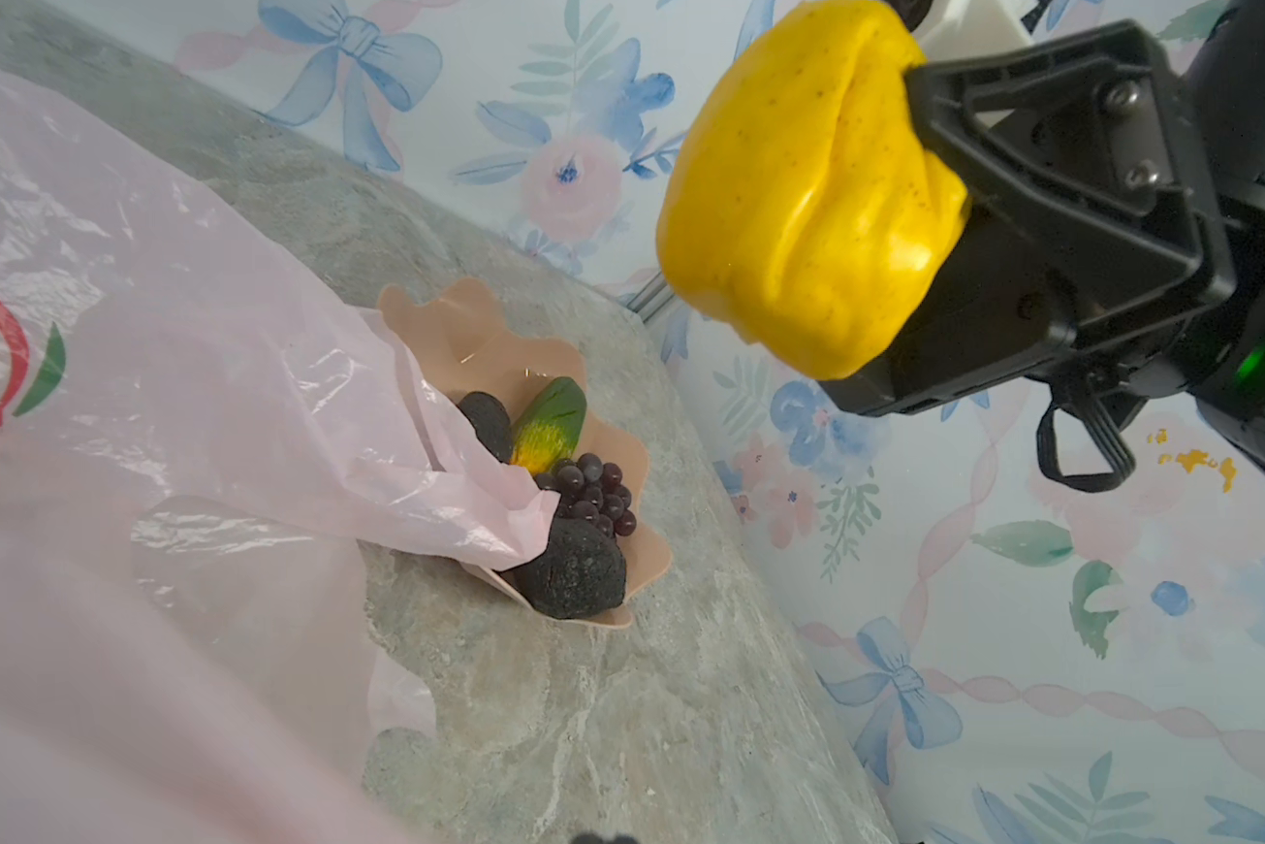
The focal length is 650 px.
Prompt: To pick up the yellow fruit, how wide is it across in meters?
Response: 0.065

Prompt: Depth reading at the dark purple grapes in meters?
Response: 0.439

Prompt: How far away from the viewer does the yellow fruit sit in meters?
Response: 0.140

